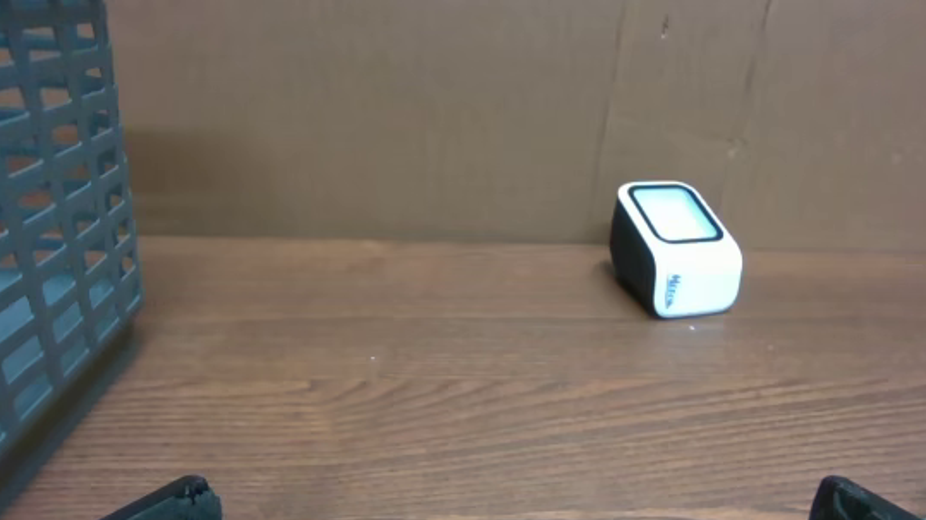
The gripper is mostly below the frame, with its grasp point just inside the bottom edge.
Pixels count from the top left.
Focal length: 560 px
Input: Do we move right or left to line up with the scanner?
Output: right
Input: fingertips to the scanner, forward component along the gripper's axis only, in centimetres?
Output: 38.9
